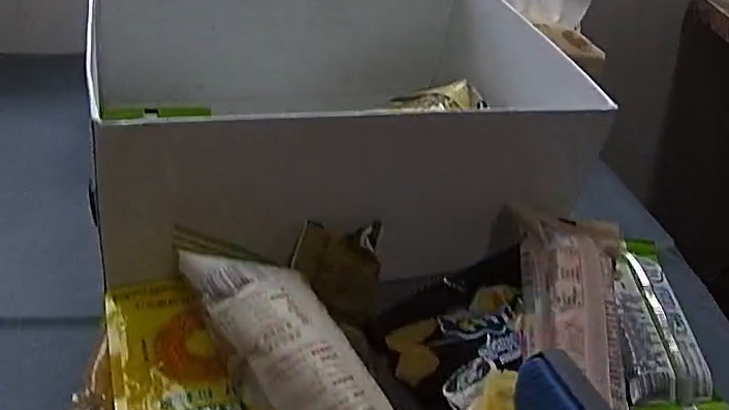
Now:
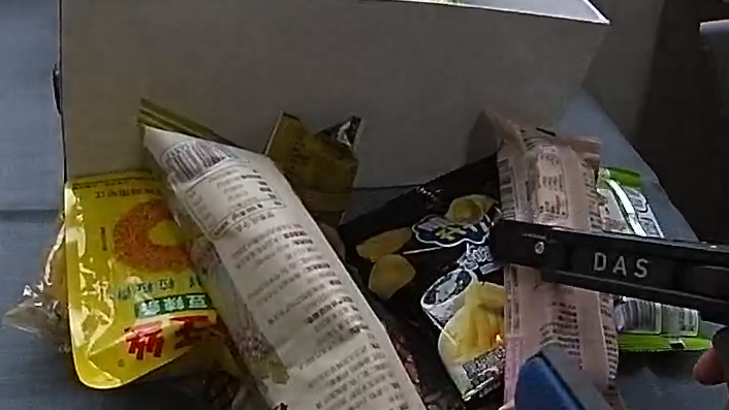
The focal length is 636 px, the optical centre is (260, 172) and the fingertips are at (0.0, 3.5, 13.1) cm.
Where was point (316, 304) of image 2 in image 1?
out of view
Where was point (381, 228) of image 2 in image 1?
[408, 320]
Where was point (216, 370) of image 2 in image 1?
out of view
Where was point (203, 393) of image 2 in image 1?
out of view
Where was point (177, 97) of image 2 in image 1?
[207, 216]
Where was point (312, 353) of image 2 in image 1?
out of view
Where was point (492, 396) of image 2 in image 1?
out of view
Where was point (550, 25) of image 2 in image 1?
[562, 117]
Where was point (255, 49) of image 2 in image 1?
[279, 166]
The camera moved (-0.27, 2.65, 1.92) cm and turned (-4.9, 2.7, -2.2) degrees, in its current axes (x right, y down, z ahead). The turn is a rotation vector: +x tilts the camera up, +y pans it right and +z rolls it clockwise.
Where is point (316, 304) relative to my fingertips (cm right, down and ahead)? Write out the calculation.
Match in image 1: out of view, so can't triangulate
Depth: about 20.4 cm
Right of the camera = (x - centre x) * depth / focal length = (316 - 260) * 20.4 / 636 = 1.8 cm
Down from the camera = (y - centre y) * depth / focal length = (304 - 172) * 20.4 / 636 = 4.2 cm
From the fingertips = (right, down, depth) - fingertips = (1.8, 4.2, 20.4) - (0.0, 3.5, 13.1) = (1.8, 0.7, 7.3) cm
Would closing now pinch that exact spot? no
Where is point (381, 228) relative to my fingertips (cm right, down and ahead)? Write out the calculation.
Match in image 1: (408, 320)
Lens distortion: too large to triangulate
Depth: about 31.8 cm
Right of the camera = (x - centre x) * depth / focal length = (381 - 260) * 31.8 / 636 = 6.1 cm
Down from the camera = (y - centre y) * depth / focal length = (228 - 172) * 31.8 / 636 = 2.8 cm
From the fingertips = (right, down, depth) - fingertips = (6.1, 2.8, 31.8) - (0.0, 3.5, 13.1) = (6.1, -0.7, 18.7) cm
Would closing now pinch that exact spot? no
